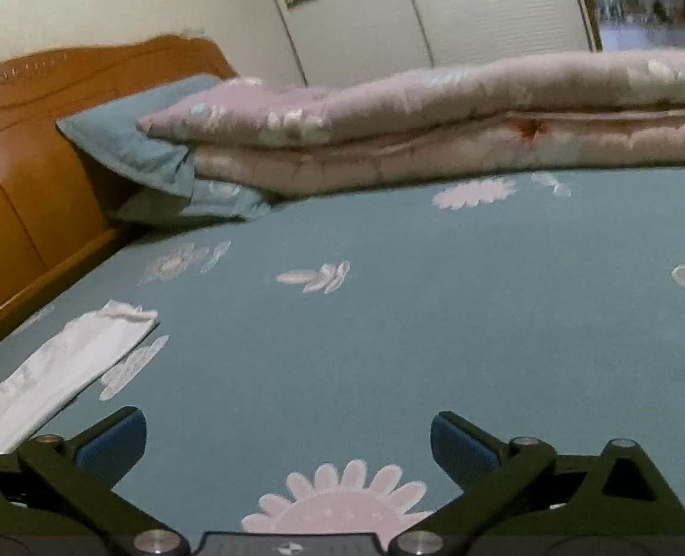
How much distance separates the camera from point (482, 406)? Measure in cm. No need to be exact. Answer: 32 cm
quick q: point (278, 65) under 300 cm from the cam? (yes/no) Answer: Yes
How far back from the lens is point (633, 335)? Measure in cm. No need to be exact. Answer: 33 cm
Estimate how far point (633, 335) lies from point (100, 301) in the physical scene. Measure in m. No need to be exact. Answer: 0.87 m
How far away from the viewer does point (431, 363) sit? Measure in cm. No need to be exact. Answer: 39 cm
